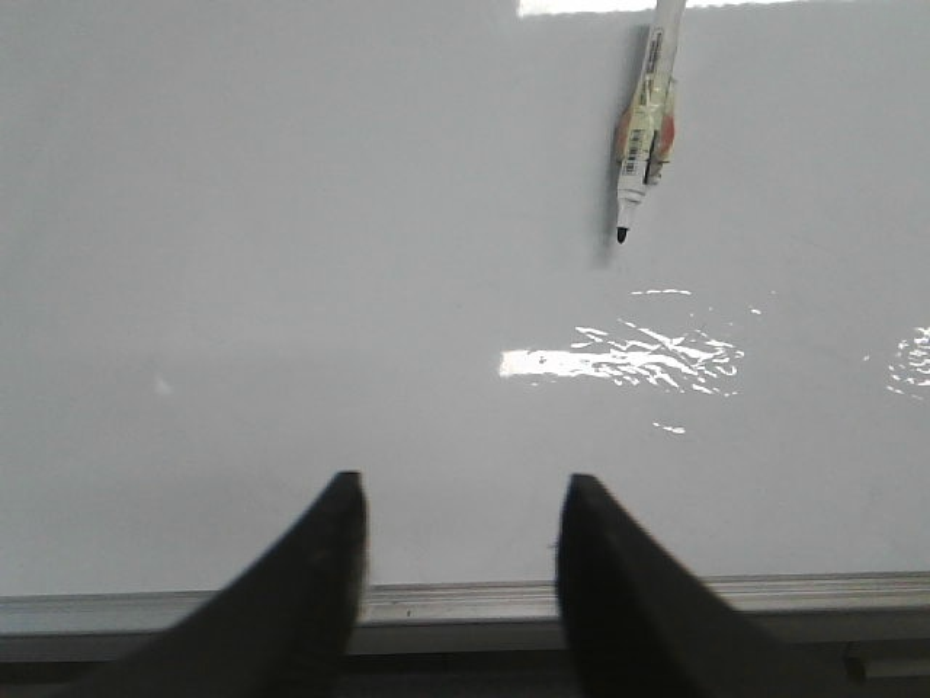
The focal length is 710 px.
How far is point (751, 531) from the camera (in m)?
0.373
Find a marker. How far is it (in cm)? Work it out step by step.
Location: (647, 122)
Edges: (620, 118), (672, 123)
Span in the image = √((672 − 620)² + (123 − 118)²) = 52 px
Physical span ≈ 2.6 cm
Depth = focal length × physical span / span in the image = 710 × 2.6 / 52 = 35.5 cm
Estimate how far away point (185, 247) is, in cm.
37.7
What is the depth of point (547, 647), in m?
0.398
